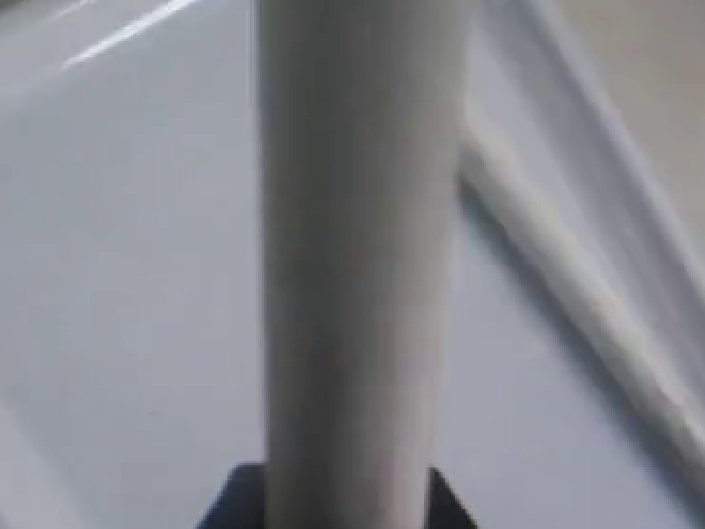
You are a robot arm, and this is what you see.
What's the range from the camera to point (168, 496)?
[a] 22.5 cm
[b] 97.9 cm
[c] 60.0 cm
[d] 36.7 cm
a
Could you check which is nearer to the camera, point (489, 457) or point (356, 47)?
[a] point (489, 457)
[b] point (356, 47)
b
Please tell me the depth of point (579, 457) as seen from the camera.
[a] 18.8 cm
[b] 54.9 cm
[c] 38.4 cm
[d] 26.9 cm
d
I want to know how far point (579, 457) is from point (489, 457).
2.9 cm
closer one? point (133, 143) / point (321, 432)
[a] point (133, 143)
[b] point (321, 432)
b
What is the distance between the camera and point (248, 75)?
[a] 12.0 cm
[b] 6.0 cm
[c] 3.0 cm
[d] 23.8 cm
d
